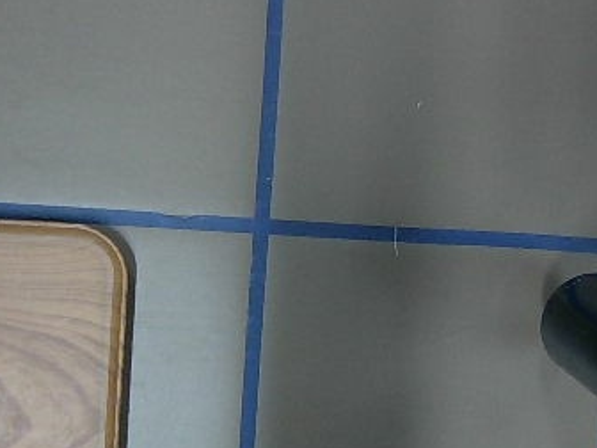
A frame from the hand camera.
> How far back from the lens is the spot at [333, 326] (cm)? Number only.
53.5
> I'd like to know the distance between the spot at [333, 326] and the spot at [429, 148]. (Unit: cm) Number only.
13.1
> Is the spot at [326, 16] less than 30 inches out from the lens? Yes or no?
Yes
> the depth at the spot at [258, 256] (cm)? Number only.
52.9
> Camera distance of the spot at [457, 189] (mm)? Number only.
537
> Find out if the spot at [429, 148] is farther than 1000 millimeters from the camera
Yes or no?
No
